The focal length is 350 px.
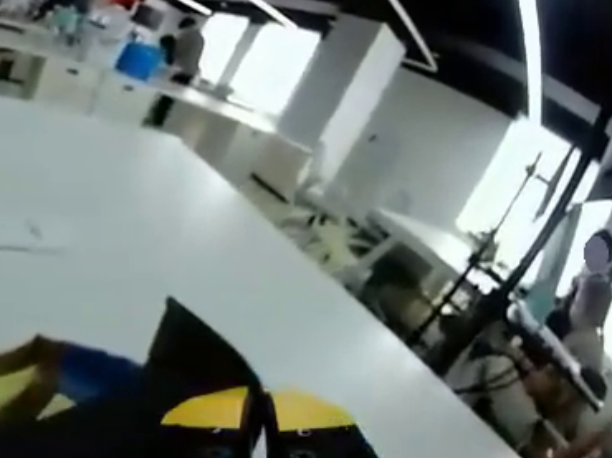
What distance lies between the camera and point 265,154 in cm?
340.7

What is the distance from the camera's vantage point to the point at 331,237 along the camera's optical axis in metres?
2.892

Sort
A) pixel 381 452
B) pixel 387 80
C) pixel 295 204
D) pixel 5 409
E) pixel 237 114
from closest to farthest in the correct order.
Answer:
1. pixel 5 409
2. pixel 381 452
3. pixel 237 114
4. pixel 295 204
5. pixel 387 80

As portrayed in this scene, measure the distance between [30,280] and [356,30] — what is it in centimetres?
464.8

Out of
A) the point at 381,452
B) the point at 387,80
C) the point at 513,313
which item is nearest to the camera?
the point at 381,452

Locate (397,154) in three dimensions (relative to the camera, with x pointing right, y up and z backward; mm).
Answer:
(1245, 991, -4543)

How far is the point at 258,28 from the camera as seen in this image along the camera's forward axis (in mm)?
5183

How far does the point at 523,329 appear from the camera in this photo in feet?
1.934

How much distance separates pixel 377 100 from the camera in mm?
4471

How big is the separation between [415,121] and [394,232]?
300.0 cm

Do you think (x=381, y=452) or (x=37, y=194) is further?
(x=37, y=194)

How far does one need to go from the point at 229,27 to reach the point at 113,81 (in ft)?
13.931

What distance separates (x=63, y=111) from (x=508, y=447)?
3.815 ft

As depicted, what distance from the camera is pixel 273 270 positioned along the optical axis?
533mm

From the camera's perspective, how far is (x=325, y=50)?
166.42 inches

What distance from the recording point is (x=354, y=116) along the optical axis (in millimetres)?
4307

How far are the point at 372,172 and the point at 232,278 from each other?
443.1 cm

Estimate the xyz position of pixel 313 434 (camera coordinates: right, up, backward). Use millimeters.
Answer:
(4, -55, -83)

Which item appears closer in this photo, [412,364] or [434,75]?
[412,364]

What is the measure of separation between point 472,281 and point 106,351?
1.776 meters

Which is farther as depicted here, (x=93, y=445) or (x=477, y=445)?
(x=477, y=445)

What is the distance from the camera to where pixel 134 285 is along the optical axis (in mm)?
322

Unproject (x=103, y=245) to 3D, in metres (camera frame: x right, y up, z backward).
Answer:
(-0.226, -0.017, -0.348)
